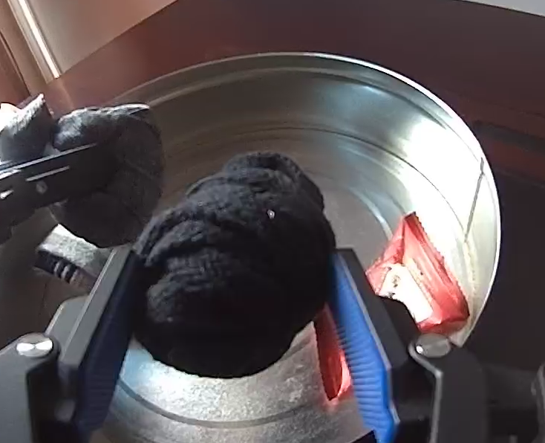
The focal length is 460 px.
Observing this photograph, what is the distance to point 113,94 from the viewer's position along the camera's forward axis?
1.239 ft

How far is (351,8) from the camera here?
40.2 centimetres

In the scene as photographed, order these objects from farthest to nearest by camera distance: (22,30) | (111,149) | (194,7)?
(22,30) → (194,7) → (111,149)

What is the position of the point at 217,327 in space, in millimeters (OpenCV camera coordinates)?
(-11, 23, 98)

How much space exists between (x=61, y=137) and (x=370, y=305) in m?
0.14

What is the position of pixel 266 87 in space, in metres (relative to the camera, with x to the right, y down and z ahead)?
(-0.003, -0.080, 0.267)

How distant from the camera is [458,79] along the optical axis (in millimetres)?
300

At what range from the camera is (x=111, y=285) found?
93 mm

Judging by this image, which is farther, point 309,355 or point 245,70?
point 245,70

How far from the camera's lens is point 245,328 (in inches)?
3.93

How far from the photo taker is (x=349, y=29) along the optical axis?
1.228ft

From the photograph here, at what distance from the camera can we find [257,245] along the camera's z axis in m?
0.10

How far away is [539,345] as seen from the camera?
0.17 m

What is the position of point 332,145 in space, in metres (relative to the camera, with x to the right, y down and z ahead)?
(0.034, -0.043, 0.256)

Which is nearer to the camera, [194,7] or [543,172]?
[543,172]

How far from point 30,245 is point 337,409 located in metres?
0.17

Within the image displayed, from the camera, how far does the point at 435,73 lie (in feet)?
1.02

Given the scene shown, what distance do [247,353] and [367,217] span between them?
0.15m

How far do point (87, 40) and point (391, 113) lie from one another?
81.5cm

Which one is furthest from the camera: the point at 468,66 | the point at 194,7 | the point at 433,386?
the point at 194,7

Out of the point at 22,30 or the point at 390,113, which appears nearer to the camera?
the point at 390,113

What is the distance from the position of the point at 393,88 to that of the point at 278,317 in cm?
16.4
